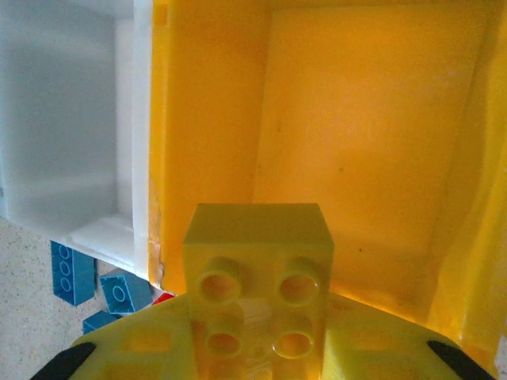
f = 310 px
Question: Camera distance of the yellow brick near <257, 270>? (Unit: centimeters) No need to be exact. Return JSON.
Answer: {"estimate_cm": 6}

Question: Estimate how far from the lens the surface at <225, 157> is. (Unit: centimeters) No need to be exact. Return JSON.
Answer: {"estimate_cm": 15}

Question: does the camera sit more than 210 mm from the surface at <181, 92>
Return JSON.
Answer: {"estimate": false}

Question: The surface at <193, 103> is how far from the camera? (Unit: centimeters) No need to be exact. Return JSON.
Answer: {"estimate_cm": 13}

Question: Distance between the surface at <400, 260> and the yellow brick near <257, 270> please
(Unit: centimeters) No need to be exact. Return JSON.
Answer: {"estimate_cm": 12}

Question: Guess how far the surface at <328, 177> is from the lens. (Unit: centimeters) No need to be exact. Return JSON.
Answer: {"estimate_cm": 17}

